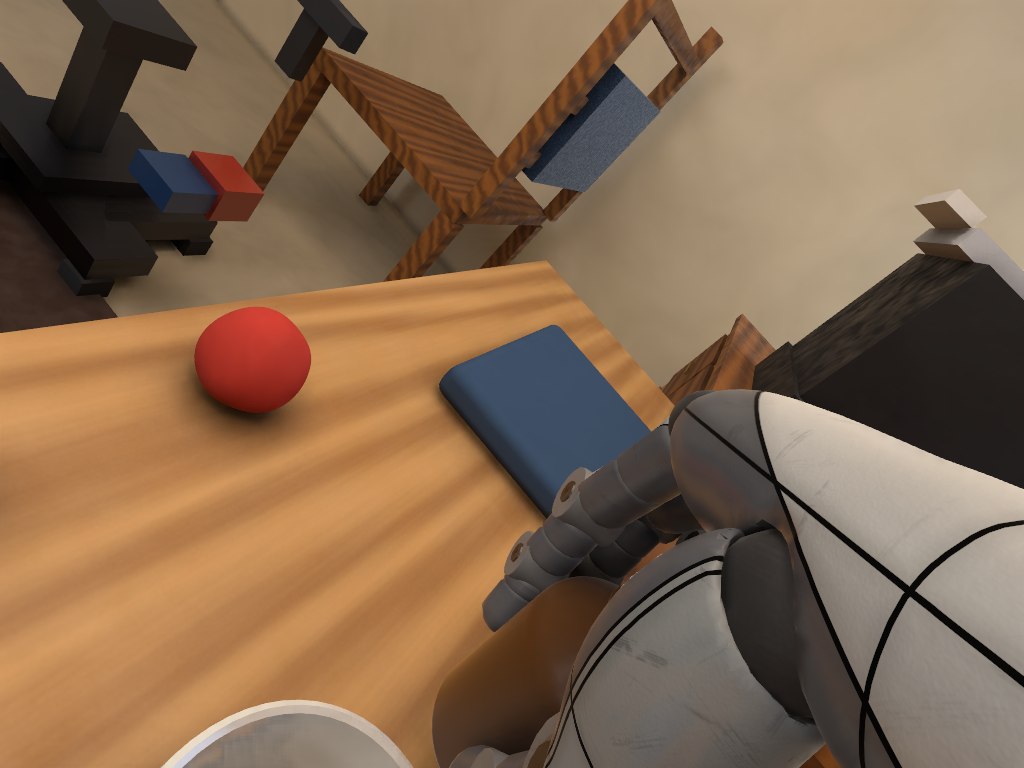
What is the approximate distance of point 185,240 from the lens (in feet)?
5.12

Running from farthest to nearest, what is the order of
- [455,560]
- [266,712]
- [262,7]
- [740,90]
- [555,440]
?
[262,7], [740,90], [555,440], [455,560], [266,712]

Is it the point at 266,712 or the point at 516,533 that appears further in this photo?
the point at 516,533

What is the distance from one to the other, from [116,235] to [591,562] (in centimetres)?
147.8

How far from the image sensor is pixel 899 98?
1910mm

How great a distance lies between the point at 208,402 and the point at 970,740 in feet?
1.26

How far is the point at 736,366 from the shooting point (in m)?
1.10

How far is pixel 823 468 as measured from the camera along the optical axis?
82 millimetres

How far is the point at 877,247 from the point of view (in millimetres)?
2025

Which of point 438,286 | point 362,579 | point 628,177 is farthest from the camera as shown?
point 628,177

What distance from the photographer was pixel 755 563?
7.9cm

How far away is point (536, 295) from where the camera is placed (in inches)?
34.80

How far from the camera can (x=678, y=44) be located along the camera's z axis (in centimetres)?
167.4

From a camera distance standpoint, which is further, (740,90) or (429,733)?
(740,90)

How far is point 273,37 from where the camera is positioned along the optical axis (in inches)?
108.25

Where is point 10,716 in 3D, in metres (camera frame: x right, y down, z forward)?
(-0.181, 0.120, 0.217)

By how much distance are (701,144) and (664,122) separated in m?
0.16

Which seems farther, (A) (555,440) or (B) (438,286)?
(B) (438,286)

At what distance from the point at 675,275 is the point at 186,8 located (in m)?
2.34

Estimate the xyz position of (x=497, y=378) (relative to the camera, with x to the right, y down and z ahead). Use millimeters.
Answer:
(-13, -5, 559)

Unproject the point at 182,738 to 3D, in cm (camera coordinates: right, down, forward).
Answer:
(-13.6, 14.6, 24.8)

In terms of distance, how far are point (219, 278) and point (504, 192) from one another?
37.64 inches

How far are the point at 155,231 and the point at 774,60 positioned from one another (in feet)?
6.45
